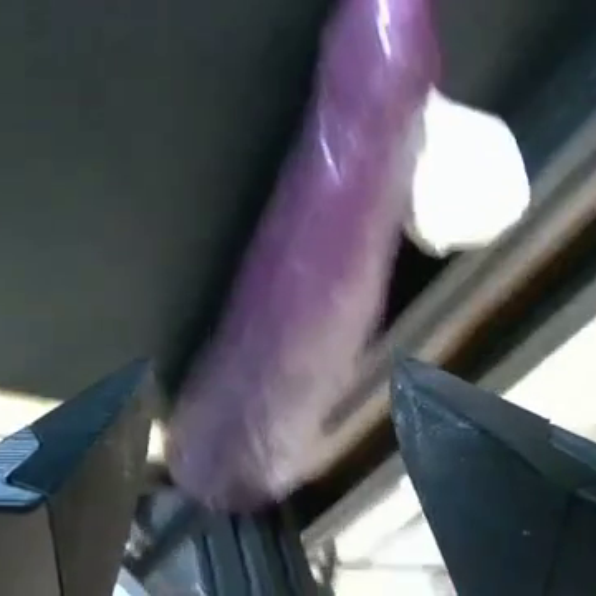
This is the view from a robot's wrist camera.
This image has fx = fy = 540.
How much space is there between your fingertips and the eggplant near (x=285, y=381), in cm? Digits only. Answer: 5.0
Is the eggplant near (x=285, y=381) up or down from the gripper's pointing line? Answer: down
